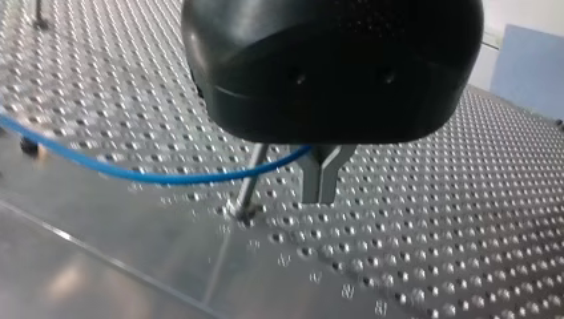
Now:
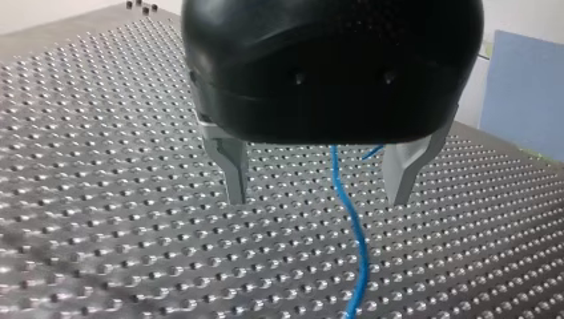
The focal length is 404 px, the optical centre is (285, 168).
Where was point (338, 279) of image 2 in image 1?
hidden
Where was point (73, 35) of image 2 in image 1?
out of view
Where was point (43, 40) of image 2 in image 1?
out of view
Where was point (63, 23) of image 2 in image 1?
out of view
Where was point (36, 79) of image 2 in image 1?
out of view
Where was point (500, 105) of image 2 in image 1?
[506, 88]
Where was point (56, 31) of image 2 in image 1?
out of view
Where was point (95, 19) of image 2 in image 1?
out of view
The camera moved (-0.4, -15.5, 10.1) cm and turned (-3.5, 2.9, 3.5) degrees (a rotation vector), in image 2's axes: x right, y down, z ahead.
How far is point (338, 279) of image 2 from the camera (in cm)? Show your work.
Match in image 1: hidden, so can't triangulate
Estimated depth ≈ 31.9 cm
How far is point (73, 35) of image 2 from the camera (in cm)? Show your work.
Match in image 1: out of view, so can't triangulate
Estimated depth ≈ 53.1 cm
